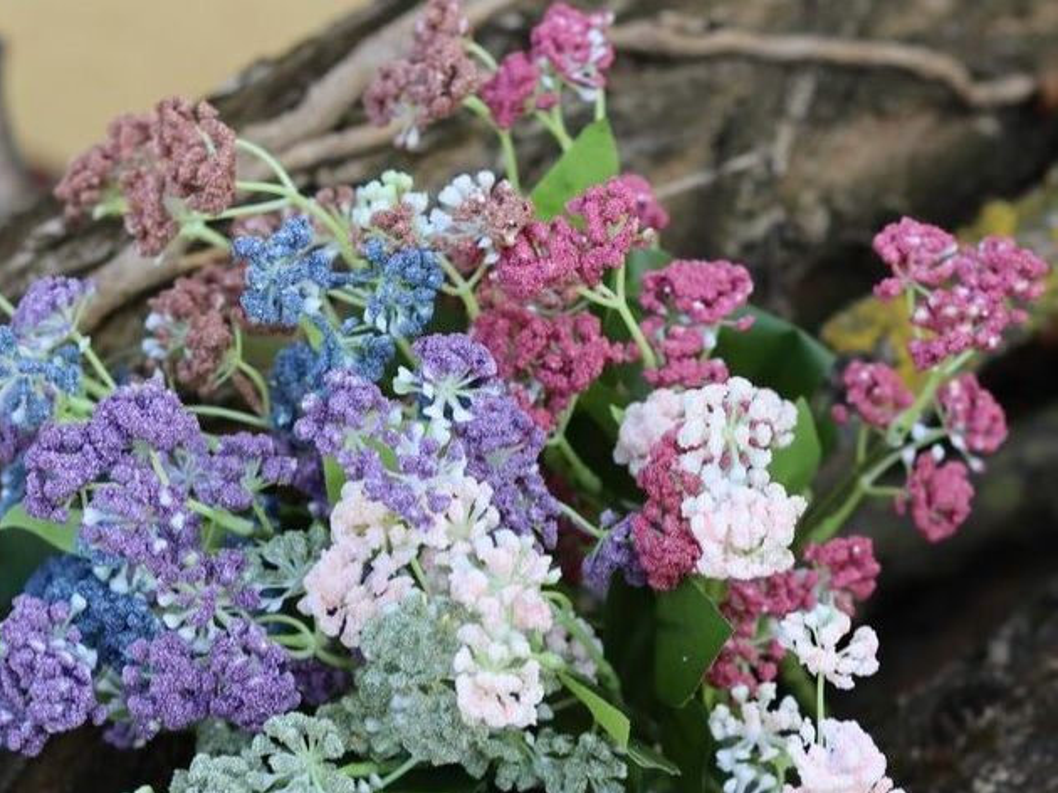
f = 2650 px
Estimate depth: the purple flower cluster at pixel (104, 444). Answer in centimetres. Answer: approximately 87.9 centimetres
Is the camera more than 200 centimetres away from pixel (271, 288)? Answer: no
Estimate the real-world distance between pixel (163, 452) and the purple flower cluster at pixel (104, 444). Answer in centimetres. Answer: approximately 2.6 centimetres
